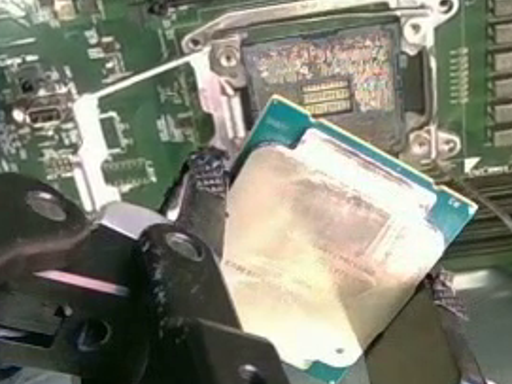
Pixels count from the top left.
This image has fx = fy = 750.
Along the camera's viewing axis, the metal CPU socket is 28.6 centimetres out.
